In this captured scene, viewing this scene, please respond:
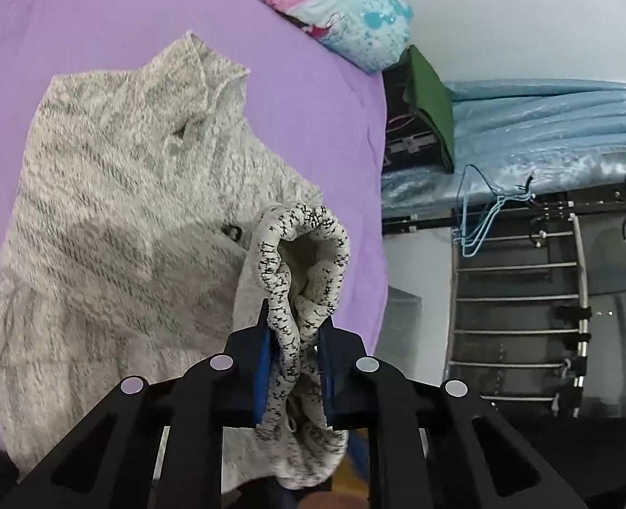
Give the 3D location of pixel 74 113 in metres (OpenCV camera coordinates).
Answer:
(-0.269, -0.160, 0.219)

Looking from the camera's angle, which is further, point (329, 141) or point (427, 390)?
point (329, 141)

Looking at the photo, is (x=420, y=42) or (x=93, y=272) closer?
(x=93, y=272)

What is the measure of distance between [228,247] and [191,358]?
0.547 ft

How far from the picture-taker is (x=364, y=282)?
661mm

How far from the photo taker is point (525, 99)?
0.892 meters

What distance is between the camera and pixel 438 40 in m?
0.903

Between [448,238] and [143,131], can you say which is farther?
[448,238]

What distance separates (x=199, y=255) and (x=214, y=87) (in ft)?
0.755

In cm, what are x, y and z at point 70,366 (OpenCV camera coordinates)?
(-28.1, 13.7, 23.5)

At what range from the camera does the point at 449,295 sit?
3.493 ft

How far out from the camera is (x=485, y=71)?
96.1 centimetres

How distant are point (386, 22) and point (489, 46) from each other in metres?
0.615

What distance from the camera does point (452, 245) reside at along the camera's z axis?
1135mm

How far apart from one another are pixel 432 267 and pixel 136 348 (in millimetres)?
1101

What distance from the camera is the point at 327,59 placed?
0.693 meters

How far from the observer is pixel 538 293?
89.0 cm

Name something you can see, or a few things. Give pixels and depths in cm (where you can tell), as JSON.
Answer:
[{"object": "sleeve cuff", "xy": [302, 256]}, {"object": "purple bed", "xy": [39, 15]}, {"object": "blue curtain", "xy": [556, 123]}, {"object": "grey-and-white knit sweater", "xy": [124, 217], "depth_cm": 27.6}]
